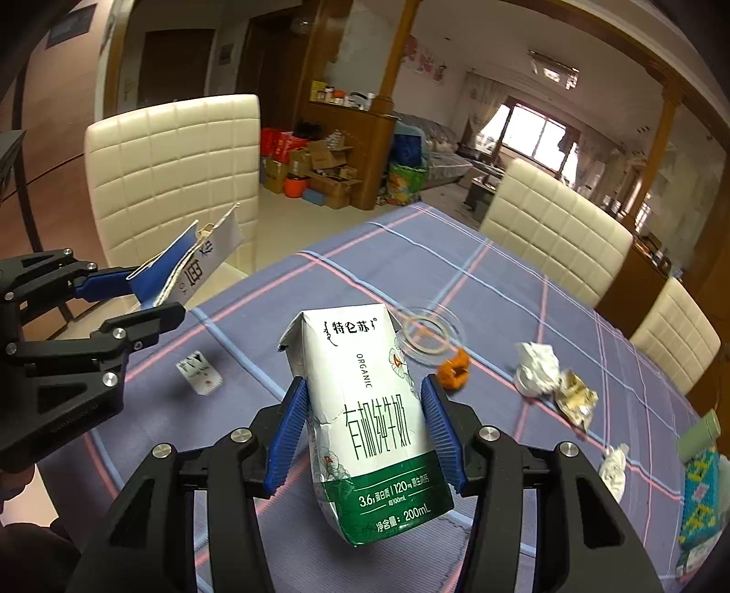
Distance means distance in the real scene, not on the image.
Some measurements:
Q: Find the distance between pixel (284, 268) and pixel (367, 430).
A: That's roughly 27.6 cm.
Q: Which of pixel (284, 268) or pixel (296, 423) is the shorter distance from the camera?
A: Pixel (296, 423), by the look of it.
Q: Estimate the camera's range to pixel (539, 173).
A: It's about 54.1 cm away.
Q: Determine whether pixel (367, 430) or pixel (460, 542) is closer to the camera.
A: Pixel (367, 430) is closer.
